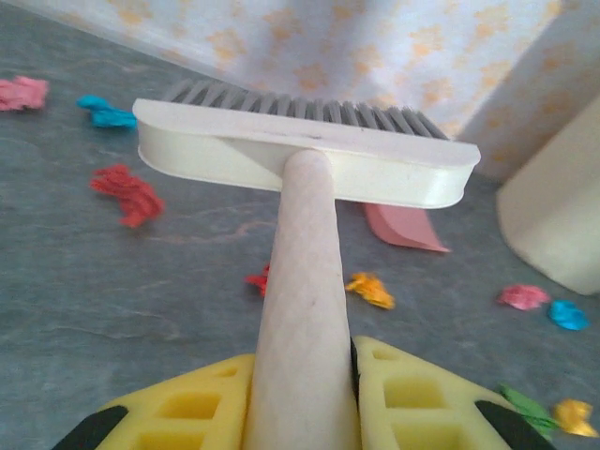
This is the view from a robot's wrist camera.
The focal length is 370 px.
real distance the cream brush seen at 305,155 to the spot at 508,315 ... 50 centimetres.
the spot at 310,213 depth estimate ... 11 centimetres.
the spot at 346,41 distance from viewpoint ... 57 centimetres.
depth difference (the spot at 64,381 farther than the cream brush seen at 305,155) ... 13 centimetres.
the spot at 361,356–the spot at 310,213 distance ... 5 centimetres.
